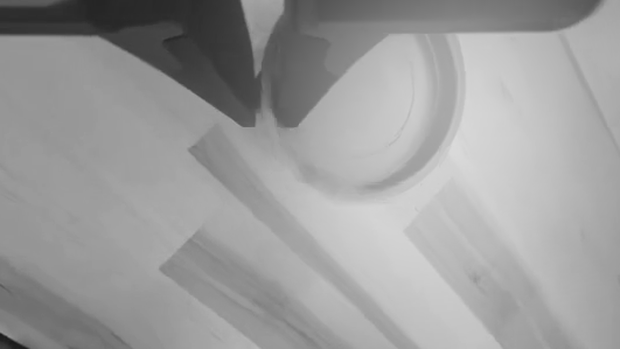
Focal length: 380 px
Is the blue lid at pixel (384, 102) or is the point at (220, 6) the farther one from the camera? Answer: The farther one is the blue lid at pixel (384, 102).
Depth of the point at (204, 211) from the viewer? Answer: Approximately 0.147 m.
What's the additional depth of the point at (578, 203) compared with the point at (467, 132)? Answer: Around 0.034 m deeper.
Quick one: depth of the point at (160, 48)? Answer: 0.062 m or so.
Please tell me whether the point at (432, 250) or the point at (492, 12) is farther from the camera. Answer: It would be the point at (432, 250).
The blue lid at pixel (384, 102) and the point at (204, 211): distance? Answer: Approximately 0.080 m.
